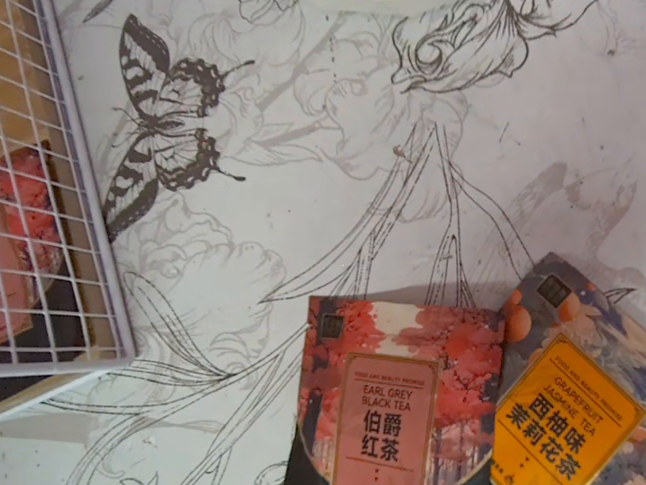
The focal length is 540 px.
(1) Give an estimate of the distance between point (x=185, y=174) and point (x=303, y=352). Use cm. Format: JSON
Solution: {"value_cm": 8.6}
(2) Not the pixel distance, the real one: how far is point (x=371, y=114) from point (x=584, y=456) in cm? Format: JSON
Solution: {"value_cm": 14.1}
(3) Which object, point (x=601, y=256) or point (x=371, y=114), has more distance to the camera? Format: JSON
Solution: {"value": "point (x=371, y=114)"}
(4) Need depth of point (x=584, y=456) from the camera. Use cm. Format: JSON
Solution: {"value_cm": 14.9}
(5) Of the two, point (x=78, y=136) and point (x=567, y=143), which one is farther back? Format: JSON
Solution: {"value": "point (x=78, y=136)"}
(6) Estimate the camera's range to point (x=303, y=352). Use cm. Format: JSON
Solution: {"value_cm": 21.4}
